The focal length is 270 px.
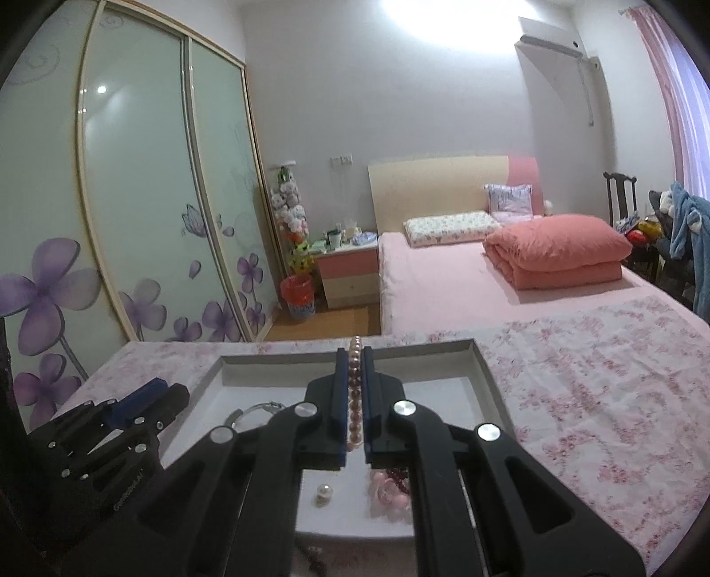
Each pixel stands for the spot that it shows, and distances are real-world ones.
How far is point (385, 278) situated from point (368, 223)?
0.930m

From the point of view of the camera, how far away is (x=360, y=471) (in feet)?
0.645

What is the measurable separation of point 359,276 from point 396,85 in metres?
1.613

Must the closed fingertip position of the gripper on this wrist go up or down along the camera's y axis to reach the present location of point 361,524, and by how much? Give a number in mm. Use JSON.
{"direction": "down", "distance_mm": 140}

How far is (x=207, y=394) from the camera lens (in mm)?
294

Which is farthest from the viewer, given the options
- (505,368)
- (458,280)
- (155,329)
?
(458,280)

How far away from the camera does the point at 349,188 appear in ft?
6.939

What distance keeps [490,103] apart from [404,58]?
81.2cm

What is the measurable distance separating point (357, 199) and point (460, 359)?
6.656 ft

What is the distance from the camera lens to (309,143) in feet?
6.545

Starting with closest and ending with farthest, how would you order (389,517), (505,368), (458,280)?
1. (389,517)
2. (505,368)
3. (458,280)

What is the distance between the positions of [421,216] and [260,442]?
218.1 cm

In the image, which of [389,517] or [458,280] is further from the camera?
[458,280]

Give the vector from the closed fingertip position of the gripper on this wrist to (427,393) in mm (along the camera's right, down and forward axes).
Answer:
(78, 75, 139)

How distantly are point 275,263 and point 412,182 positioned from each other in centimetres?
132.6

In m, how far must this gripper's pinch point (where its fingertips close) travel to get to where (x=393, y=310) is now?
0.978

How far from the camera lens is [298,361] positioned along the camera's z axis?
324mm

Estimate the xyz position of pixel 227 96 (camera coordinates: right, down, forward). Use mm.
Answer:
(-959, -1462, 1524)

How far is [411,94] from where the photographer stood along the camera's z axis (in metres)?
1.765

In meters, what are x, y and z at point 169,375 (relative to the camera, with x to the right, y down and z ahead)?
(-0.308, 0.143, 0.363)

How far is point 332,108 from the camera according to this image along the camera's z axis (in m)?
1.869

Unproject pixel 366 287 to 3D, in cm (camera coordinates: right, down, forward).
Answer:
(9.8, -1.6, 205.8)

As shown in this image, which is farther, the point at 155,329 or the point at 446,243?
the point at 446,243

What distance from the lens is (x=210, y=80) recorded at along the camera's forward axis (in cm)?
127.3

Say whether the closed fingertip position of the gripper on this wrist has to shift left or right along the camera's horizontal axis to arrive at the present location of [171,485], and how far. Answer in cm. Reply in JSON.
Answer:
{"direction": "left", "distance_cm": 4.5}

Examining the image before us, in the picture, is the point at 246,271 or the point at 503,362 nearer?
the point at 503,362

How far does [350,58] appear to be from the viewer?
1.670 meters
